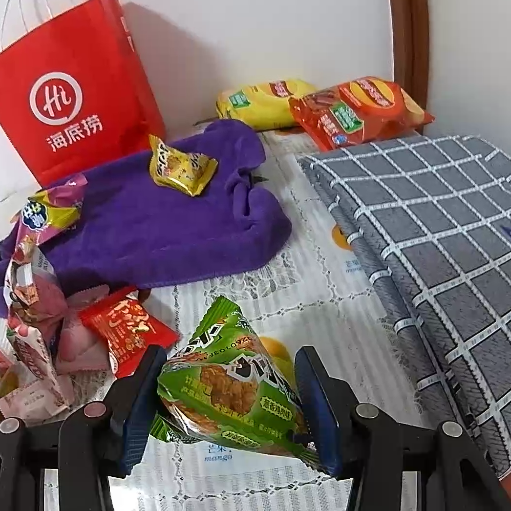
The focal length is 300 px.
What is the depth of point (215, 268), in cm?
23.9
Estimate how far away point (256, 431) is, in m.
0.083
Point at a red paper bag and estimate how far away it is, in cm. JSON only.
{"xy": [69, 94], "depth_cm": 31.5}
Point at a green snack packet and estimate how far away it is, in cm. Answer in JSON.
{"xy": [221, 389], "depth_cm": 8.7}
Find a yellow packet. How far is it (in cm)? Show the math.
Pixel: (188, 173)
Endpoints: (169, 187), (182, 152)
Size in the image = sqrt((182 - 169)^2 + (187 - 152)^2) = 37 px
Physical size ≈ 4.2 cm
Depth = focal length * physical size / size in the image = 300 * 4.2 / 37 = 34.1 cm
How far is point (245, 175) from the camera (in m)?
0.267
